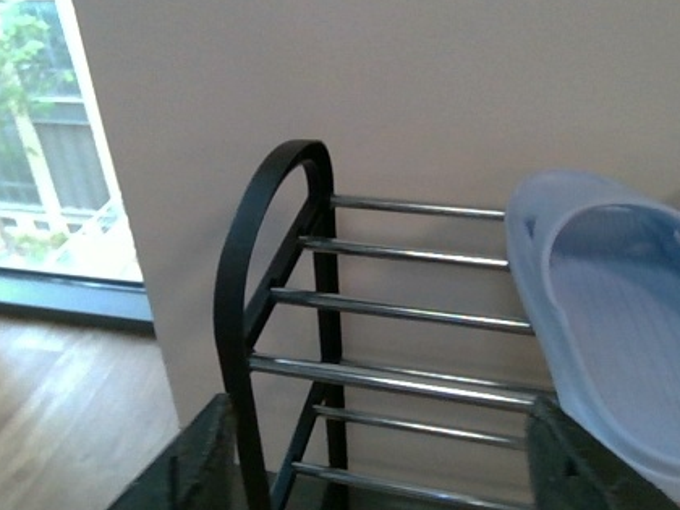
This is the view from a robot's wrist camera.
Along the viewing direction, how far away is pixel (284, 41)?
Answer:
45.2 cm
How far into the scene is pixel (156, 148), counting from the camera?
Answer:
52.1 cm
Tell me the distance between the camera and pixel (250, 230).
Answer:
32.4 cm
Which one is more in the foreground, pixel (661, 28) or pixel (25, 358)?
Answer:
Pixel (661, 28)
